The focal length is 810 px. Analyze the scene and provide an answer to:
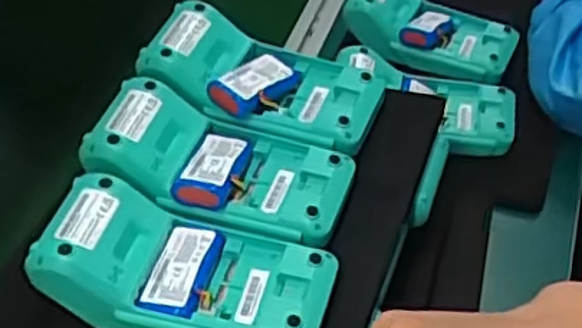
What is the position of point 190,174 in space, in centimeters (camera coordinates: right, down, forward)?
(-6.5, 0.7, 54.8)

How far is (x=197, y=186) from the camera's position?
543 millimetres

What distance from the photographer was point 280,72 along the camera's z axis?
0.613 m

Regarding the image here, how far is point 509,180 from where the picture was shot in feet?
2.386

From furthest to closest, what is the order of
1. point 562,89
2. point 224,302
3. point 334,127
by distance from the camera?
point 562,89 > point 334,127 > point 224,302

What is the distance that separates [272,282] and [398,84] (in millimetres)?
327

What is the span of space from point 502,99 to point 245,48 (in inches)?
10.22

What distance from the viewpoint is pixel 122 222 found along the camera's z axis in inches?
20.47

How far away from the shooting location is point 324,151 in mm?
576

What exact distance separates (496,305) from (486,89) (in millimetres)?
208

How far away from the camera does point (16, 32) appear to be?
119.6 cm

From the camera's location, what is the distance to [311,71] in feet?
2.058

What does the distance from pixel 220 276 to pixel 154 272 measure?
41mm

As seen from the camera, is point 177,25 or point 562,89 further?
point 562,89

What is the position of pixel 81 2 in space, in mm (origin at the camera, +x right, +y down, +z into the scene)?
(-309, -241, 1248)

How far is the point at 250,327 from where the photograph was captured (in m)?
0.495

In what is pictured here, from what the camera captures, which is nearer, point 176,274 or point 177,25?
point 176,274

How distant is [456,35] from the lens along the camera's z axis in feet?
2.689

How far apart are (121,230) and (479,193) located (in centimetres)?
32.9

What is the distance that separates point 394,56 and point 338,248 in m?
0.319

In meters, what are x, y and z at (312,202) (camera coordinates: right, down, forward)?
(0.015, 0.025, 0.544)

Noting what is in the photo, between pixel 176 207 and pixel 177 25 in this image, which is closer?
pixel 176 207

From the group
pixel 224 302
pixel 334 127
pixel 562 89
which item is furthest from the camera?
pixel 562 89
